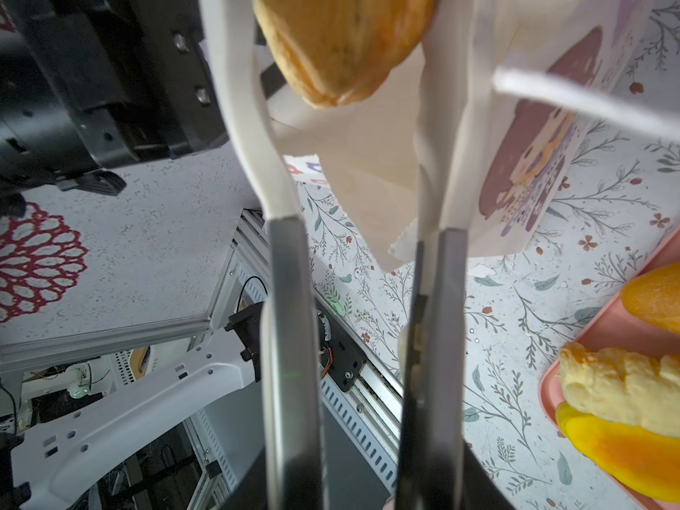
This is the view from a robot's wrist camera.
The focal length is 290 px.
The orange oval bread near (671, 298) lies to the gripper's right.
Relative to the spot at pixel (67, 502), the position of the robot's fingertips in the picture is higher.
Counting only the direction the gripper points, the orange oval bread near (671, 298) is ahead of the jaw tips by 11.5 cm.
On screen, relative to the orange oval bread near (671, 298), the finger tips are lower.
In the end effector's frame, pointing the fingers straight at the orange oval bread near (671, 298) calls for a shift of 23.7 cm to the right and 4.3 cm down.
